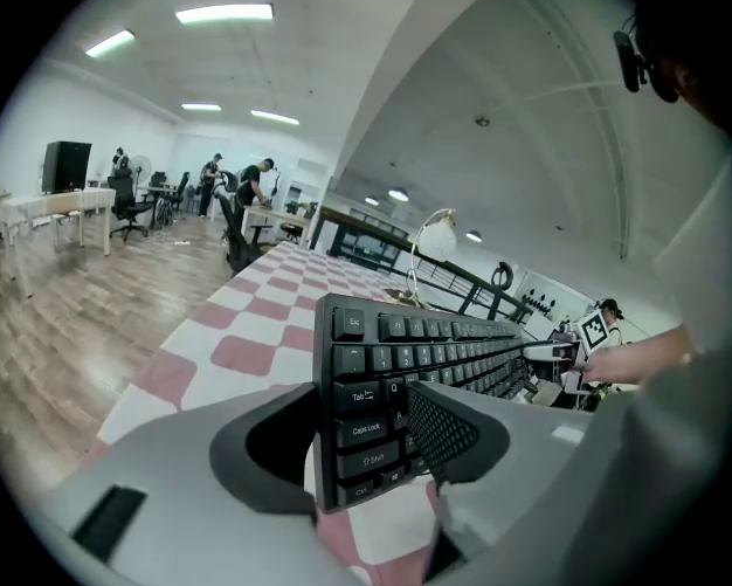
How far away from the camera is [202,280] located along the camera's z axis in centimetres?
143.8

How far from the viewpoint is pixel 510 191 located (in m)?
2.824

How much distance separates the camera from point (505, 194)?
301.0cm

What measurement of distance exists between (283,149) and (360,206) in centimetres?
335.6

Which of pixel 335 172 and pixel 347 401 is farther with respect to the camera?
pixel 335 172

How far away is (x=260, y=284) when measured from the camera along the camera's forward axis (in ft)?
1.337

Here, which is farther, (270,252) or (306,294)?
(270,252)

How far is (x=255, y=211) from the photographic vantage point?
2.261m

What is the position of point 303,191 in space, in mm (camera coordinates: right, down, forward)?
(-1841, -3016, 4632)

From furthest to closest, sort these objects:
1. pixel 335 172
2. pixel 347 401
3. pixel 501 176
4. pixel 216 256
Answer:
pixel 335 172 → pixel 501 176 → pixel 216 256 → pixel 347 401

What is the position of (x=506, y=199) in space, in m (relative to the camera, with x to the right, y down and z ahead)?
(3.228, -2.140, 3.143)

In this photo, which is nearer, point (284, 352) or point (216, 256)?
point (284, 352)

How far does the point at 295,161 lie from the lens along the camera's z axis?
3907mm

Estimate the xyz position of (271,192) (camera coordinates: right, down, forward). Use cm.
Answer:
(-241.0, -259.3, 385.6)

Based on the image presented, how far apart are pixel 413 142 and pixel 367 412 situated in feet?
14.033

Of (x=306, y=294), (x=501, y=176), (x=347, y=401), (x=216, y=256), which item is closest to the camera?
(x=347, y=401)

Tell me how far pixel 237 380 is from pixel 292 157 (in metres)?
5.509

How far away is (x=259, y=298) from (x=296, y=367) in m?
0.200

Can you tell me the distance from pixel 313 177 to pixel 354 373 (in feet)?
18.623

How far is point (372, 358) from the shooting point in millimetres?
105

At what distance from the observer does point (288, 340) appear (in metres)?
0.283

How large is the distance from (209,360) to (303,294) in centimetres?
30.1

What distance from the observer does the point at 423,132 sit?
2.496 meters
